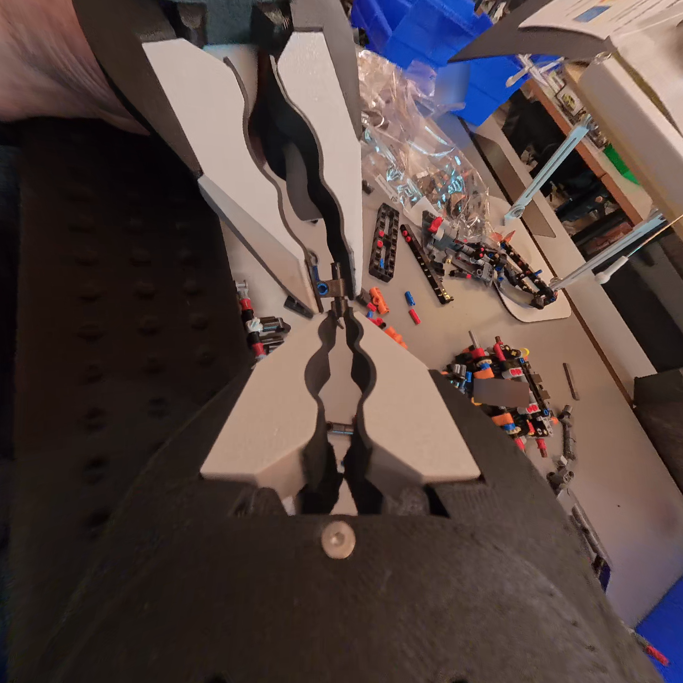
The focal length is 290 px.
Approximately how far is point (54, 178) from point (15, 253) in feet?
0.397

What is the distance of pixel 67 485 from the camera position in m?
0.116

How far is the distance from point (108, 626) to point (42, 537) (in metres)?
0.110

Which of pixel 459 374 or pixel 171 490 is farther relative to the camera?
pixel 459 374

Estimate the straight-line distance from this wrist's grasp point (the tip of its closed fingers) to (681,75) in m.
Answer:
0.395

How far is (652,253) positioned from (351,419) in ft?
4.444

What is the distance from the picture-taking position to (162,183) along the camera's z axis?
0.189 meters

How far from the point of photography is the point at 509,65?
1.613ft

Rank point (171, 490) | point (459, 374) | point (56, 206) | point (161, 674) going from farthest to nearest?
point (459, 374) > point (56, 206) > point (171, 490) > point (161, 674)

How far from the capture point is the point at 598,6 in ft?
1.113

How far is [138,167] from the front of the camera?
0.609 ft

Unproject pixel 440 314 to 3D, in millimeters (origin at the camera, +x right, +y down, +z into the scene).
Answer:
(103, -28, 298)

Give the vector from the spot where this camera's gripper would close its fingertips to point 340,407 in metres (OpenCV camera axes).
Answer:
(-0.001, 0.062, 0.053)

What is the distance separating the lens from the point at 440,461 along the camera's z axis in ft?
0.219

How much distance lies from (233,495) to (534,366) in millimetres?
371

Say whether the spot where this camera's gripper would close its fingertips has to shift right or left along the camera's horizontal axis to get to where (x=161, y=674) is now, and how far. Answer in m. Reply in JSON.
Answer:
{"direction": "left", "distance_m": 0.023}

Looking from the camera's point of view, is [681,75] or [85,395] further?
[681,75]

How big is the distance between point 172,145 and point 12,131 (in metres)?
0.179

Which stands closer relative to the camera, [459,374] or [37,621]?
[37,621]

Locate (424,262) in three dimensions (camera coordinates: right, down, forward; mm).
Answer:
(90, -86, 312)

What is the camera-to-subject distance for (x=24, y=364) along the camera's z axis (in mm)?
125

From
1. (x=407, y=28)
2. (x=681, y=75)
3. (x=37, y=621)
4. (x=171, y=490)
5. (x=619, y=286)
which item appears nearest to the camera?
(x=171, y=490)

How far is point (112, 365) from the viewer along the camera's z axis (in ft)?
0.452

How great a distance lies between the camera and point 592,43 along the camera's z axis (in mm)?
316

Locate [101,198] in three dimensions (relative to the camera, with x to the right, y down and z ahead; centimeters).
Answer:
(-14.0, -8.3, 16.7)

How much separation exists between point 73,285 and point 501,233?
18.97 inches

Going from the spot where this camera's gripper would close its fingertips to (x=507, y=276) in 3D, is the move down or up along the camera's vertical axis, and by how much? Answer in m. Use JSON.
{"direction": "up", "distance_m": 0.070}
